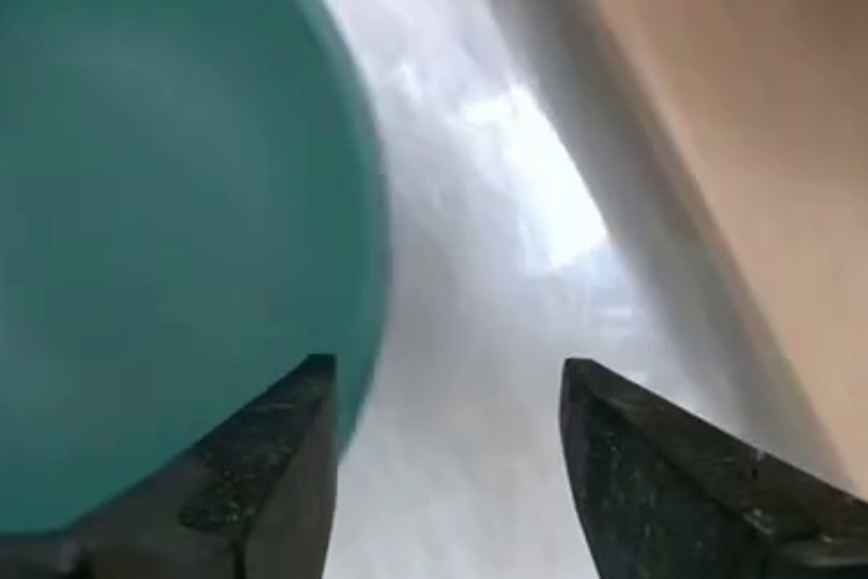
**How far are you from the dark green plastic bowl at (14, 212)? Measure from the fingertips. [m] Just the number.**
0.125

